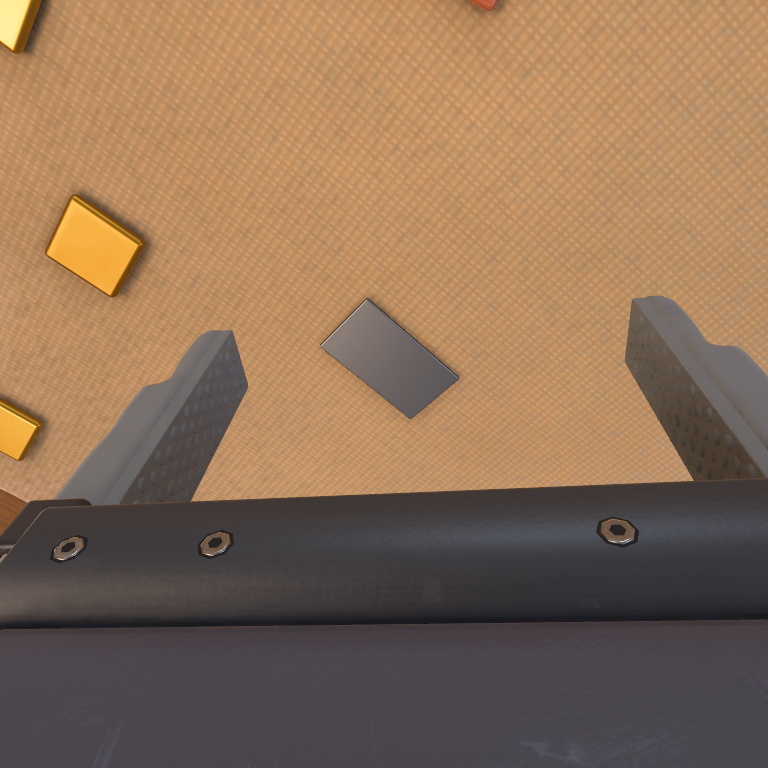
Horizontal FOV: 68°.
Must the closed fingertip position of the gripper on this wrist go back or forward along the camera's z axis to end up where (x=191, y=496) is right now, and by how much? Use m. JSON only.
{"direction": "back", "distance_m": 0.032}

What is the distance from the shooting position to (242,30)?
23.7cm

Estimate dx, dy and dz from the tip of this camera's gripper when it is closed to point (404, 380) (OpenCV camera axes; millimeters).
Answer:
(-1, 9, 157)

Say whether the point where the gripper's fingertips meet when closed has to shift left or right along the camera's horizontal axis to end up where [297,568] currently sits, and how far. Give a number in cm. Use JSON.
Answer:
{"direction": "left", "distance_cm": 2.3}

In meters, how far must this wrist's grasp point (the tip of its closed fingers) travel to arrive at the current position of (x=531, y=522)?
0.097

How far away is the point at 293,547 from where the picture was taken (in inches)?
2.84

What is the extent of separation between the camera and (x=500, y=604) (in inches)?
2.42

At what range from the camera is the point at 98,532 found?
7.9cm

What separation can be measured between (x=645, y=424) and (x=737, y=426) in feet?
0.796

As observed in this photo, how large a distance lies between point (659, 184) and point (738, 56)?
0.176 ft

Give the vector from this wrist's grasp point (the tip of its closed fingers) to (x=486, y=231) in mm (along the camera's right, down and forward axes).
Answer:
(37, -63, 111)

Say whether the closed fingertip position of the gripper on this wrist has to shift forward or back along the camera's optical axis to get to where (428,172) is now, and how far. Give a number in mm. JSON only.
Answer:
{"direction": "forward", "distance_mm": 99}

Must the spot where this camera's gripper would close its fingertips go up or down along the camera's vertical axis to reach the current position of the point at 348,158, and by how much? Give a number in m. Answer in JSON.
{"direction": "up", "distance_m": 0.092}

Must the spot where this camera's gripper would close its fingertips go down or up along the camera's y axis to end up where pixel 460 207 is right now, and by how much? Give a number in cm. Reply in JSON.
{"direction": "up", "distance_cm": 7.3}

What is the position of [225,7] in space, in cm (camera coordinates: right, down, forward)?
(-6.5, -15.4, 23.3)

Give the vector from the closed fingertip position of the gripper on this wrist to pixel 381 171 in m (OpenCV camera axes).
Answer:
(-0.013, -0.087, 0.100)

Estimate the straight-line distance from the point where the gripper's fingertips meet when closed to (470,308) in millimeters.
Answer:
140

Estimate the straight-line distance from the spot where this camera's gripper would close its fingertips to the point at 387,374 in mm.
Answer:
156

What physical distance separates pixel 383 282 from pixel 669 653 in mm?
252

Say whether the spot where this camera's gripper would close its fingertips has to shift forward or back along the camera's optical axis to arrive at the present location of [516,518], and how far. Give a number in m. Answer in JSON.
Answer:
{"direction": "back", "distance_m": 0.091}
